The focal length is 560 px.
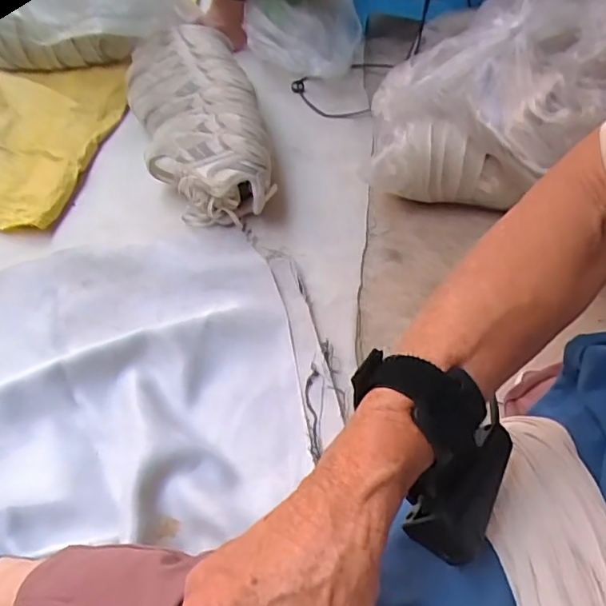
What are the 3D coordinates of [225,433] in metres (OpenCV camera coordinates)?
(-0.100, 0.169, 0.730)

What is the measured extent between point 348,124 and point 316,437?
702 millimetres

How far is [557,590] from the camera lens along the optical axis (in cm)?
27.3

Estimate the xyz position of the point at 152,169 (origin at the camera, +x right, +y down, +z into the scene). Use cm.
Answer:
(-26.7, -23.6, 100.0)

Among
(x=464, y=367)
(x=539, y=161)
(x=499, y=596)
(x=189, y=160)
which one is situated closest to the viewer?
(x=464, y=367)

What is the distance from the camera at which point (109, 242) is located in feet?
3.168

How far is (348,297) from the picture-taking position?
2.893 feet

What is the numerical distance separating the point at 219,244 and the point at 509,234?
0.708m

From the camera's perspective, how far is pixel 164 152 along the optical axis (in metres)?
0.972

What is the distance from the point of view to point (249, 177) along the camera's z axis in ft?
2.960

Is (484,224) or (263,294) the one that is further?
(484,224)

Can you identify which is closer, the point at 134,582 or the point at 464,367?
the point at 464,367

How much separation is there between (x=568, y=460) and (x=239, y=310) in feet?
1.907

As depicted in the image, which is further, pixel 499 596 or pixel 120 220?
pixel 120 220

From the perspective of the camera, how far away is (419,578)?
28.8cm

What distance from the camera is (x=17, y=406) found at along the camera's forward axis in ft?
2.422

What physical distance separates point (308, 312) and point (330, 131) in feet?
1.622

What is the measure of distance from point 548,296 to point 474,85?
669 mm

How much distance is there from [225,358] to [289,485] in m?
0.199

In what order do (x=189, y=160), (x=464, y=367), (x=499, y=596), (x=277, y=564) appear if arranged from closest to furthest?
1. (x=277, y=564)
2. (x=464, y=367)
3. (x=499, y=596)
4. (x=189, y=160)

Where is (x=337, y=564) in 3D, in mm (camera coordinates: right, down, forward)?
(13, 97, 209)

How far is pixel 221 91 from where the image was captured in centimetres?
99.1

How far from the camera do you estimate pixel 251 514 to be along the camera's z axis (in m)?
0.659
